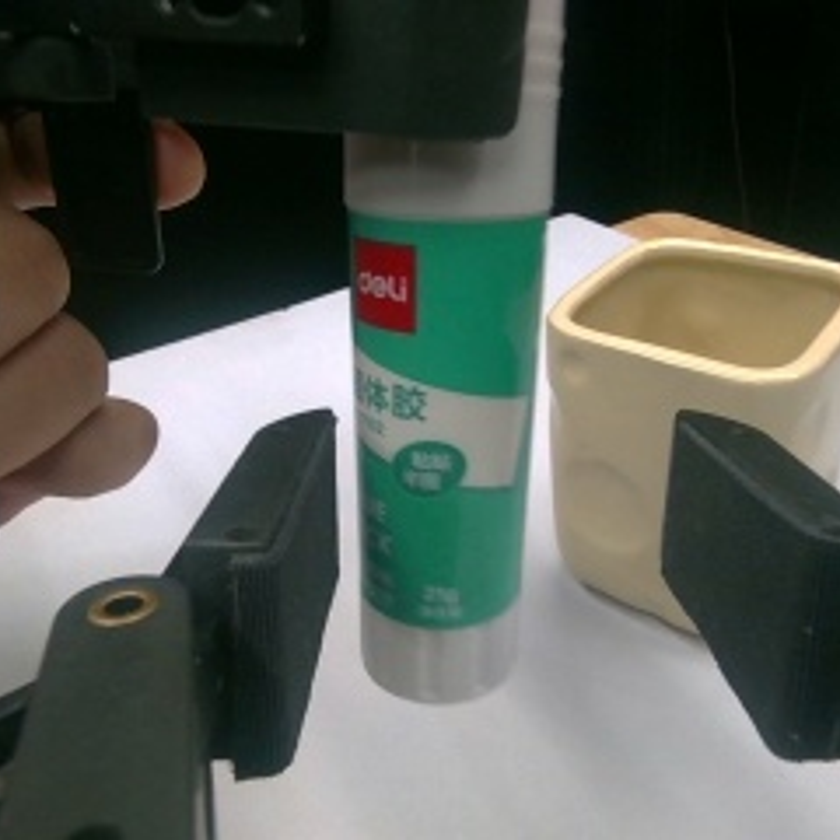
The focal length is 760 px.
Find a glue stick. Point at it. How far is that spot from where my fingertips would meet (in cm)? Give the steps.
Where the fingertips would meet: at (480, 464), depth: about 11.2 cm
Glue stick: at (449, 201), depth: about 6.8 cm
Ahead = object depth - fingertip depth = 6.8 - 11.2 = -4.4 cm
Right of the fingertips: about -0.6 cm
Down from the fingertips: about -2.6 cm
Straight-line distance = sqrt(ahead^2 + right^2 + down^2) = sqrt((-4.4)^2 + (-0.6)^2 + (-2.6)^2) = 5.1 cm
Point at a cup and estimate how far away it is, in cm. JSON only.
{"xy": [712, 327], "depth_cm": 27.6}
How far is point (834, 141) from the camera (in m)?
1.345
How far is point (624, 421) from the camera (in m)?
0.222
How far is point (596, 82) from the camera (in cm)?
140.7
